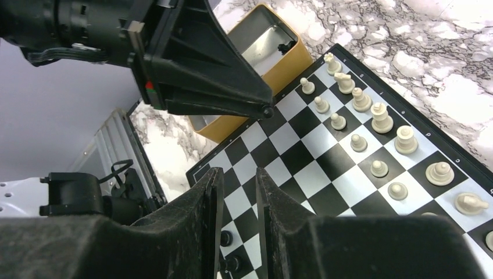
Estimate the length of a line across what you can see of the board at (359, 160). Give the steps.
Physical size ≈ 31.6 cm
Opposite edges: (198, 162), (476, 160)
Size in pixels = √((476 - 198)² + (162 - 160)²) = 278 px
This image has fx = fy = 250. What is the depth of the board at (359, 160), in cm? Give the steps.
Depth = focal length · physical size / size in pixels = 250 · 31.6 / 278 = 28.4 cm
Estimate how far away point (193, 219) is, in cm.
7.6
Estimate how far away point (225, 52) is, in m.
0.184
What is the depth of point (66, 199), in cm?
32.2
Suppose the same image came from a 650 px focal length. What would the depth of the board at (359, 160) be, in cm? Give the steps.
Depth = focal length · physical size / size in pixels = 650 · 31.6 / 278 = 73.9 cm
